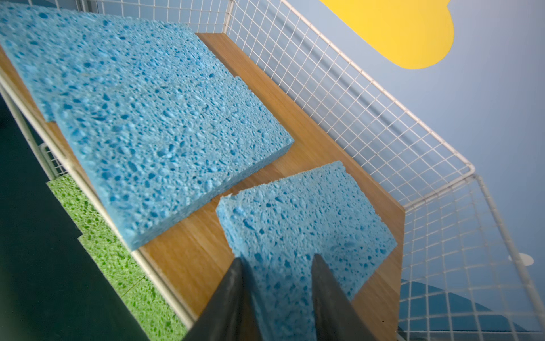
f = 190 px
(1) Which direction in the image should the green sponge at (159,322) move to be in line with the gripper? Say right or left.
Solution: Right.
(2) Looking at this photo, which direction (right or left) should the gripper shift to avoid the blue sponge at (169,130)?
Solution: Right.
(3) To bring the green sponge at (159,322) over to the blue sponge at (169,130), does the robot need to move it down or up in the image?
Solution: Up.
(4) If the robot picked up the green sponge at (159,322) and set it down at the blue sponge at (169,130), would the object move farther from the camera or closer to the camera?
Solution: Closer.
